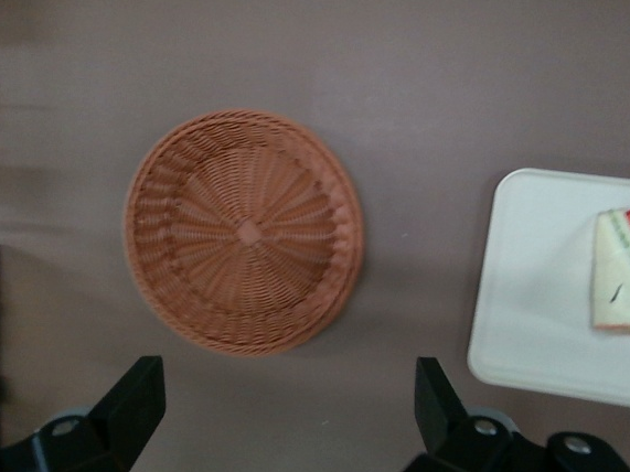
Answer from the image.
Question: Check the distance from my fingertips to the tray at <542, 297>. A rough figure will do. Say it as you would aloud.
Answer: Four hundred forty-five millimetres.

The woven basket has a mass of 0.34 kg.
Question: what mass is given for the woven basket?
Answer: The woven basket's mass is given as 0.34 kg.

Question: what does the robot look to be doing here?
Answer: It looks like a pick-and-place job, probably moving the food item between the two containers.

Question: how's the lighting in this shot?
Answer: Dim and fairly soft, with faint shadows.

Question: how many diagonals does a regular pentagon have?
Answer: Five

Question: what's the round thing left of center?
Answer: It's a round woven wicker basket.

